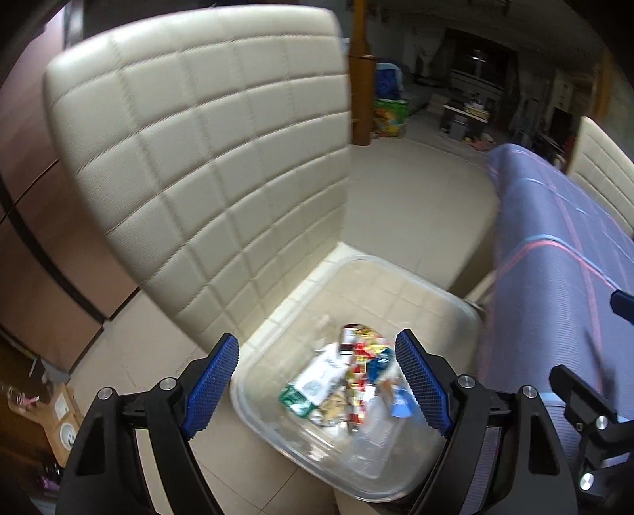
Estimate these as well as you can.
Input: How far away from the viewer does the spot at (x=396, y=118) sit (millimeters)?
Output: Close to 2016mm.
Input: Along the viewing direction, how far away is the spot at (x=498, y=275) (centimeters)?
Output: The camera is 22.9cm from the spot at (x=498, y=275).
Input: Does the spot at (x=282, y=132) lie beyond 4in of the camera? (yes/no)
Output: Yes
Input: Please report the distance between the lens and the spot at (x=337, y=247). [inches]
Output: Somewhere near 22.4in.
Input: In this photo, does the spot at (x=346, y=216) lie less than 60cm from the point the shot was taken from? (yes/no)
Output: No
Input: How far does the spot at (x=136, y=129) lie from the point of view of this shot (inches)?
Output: Roughly 5.2in.
